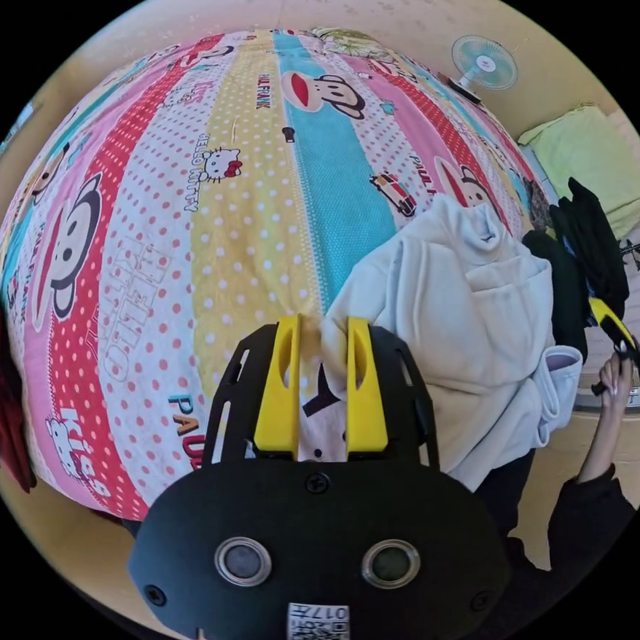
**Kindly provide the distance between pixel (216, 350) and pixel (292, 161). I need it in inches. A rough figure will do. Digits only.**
9

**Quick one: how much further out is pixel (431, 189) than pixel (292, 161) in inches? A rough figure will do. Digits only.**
2

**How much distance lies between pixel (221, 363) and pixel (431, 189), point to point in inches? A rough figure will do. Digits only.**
14

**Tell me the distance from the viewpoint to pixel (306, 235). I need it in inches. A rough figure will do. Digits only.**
7

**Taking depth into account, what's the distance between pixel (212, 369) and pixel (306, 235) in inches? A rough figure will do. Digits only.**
6

